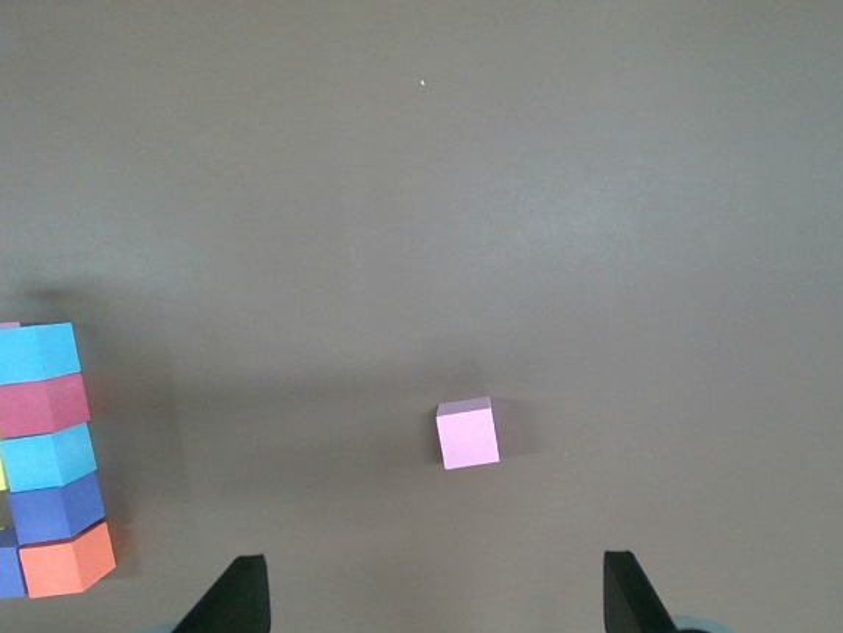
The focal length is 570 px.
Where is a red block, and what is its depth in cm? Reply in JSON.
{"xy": [50, 405], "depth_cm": 62.3}
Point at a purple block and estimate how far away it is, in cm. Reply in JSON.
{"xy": [50, 514], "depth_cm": 62.9}
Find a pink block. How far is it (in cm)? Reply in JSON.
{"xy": [465, 420], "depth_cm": 60.8}
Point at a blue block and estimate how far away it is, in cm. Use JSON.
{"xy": [53, 460], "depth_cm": 62.2}
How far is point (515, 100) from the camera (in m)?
0.62
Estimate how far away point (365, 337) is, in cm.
66.0
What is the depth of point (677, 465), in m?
0.67
